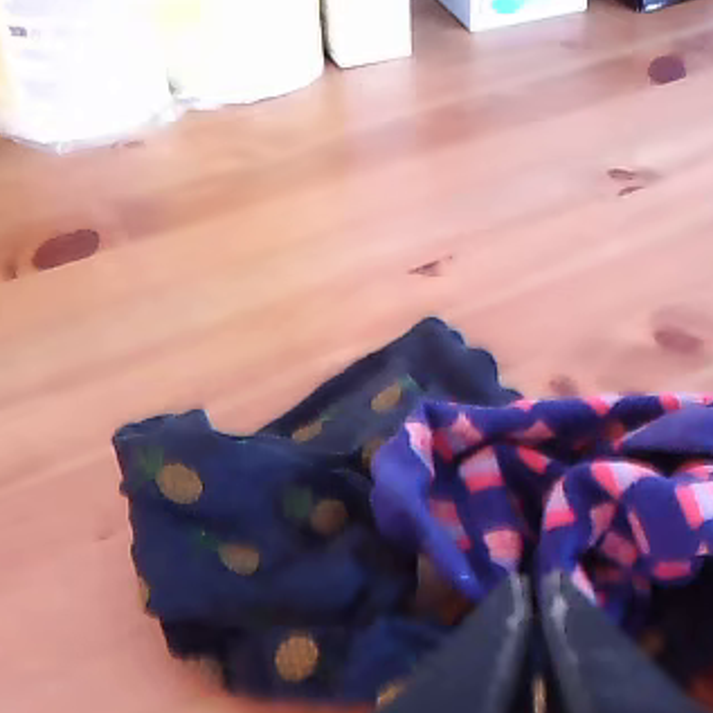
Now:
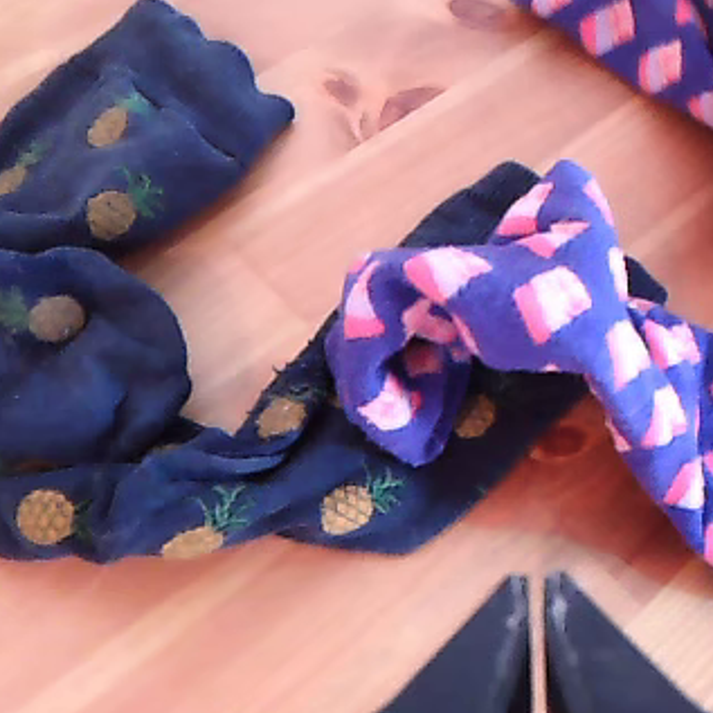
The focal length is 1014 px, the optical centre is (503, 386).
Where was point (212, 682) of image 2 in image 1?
out of view
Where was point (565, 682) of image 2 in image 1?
on the gripper
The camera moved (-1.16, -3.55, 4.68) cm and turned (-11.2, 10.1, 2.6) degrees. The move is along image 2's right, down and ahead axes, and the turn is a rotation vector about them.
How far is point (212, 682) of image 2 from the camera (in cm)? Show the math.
In image 1: out of view, so can't triangulate
Depth ~ 28.0 cm
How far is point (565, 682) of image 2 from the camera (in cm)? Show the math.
In image 1: it moves with the camera, so can't triangulate
Depth ~ 10.3 cm
